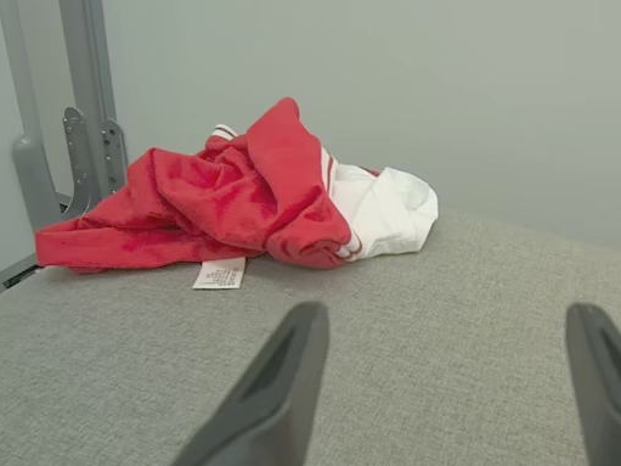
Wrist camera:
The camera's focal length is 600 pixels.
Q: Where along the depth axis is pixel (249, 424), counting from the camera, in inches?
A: 3.3 in
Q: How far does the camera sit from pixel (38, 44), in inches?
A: 30.4 in
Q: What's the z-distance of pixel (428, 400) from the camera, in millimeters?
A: 261 mm
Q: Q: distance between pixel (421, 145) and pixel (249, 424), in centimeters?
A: 65.9 cm
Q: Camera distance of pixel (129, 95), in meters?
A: 0.842 m
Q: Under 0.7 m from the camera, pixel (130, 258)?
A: yes
